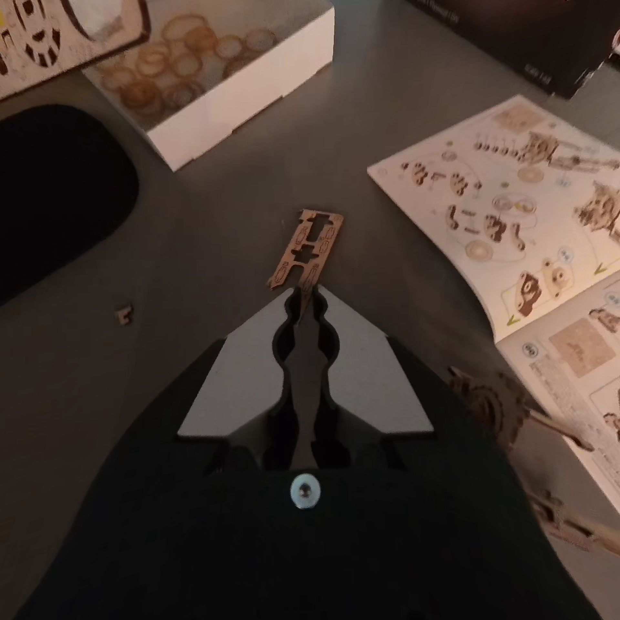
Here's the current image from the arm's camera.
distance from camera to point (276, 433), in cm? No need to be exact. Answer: ~7 cm
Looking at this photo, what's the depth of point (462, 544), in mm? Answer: ~43 mm
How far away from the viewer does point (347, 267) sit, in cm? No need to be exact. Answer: ~18 cm
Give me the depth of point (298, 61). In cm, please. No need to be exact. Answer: ~20 cm
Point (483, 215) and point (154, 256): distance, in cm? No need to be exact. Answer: ~22 cm
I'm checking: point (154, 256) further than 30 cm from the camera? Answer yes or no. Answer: no
